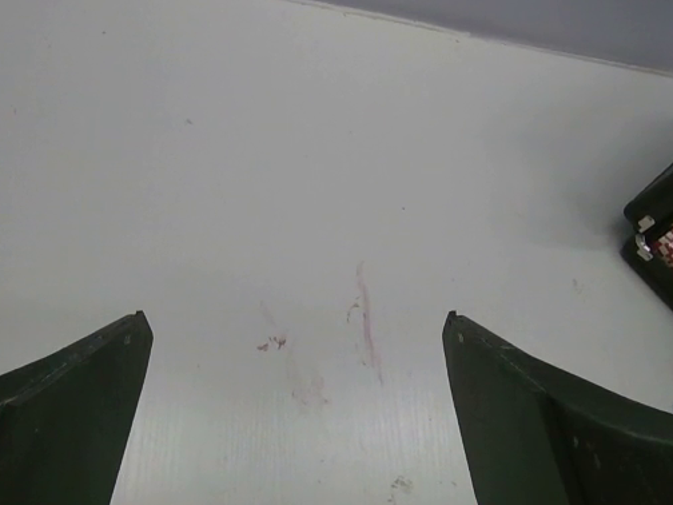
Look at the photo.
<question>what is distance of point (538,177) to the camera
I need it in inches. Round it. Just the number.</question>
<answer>24</answer>
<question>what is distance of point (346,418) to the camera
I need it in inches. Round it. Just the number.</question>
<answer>17</answer>
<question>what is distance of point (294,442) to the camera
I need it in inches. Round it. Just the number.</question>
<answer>16</answer>
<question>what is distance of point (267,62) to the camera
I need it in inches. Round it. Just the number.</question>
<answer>22</answer>
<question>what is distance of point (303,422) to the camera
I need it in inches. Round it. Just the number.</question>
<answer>16</answer>
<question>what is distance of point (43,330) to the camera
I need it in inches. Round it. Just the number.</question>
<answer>15</answer>
